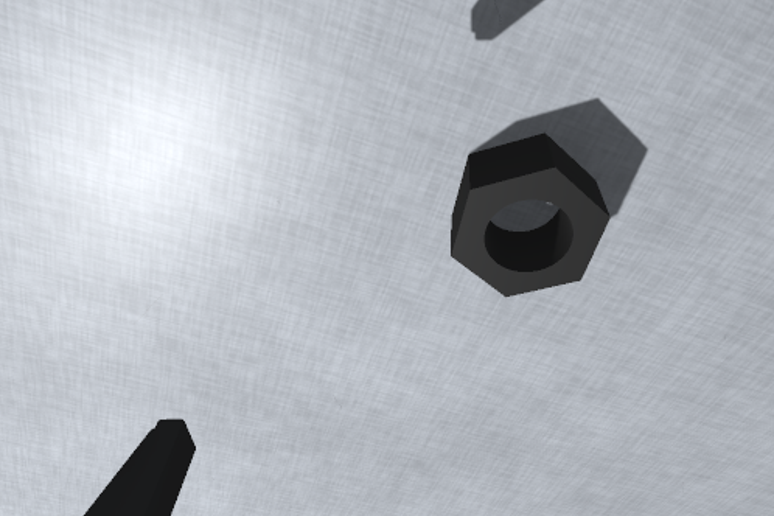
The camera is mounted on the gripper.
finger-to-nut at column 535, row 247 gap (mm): 82
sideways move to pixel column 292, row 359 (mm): left 63
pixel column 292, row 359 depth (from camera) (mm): 221
